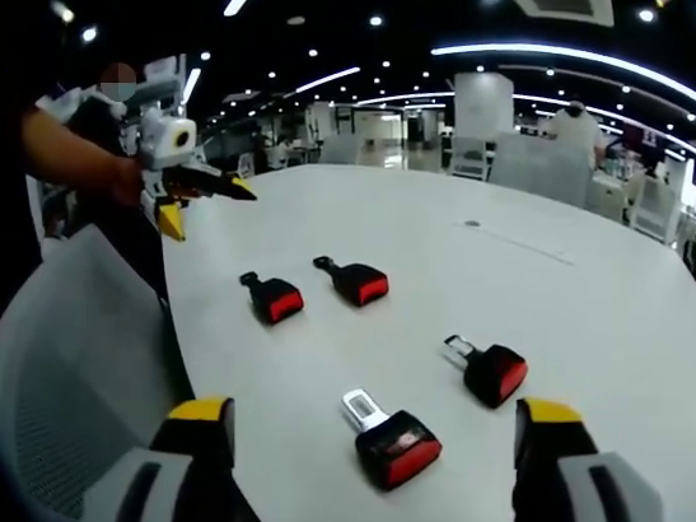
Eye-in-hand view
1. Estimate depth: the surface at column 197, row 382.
roughly 22.9 cm
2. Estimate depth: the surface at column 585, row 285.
roughly 31.2 cm
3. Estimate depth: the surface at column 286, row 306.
roughly 31.3 cm
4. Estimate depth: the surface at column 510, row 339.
roughly 24.6 cm
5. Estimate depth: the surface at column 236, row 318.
roughly 32.6 cm
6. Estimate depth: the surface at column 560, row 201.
roughly 79.1 cm
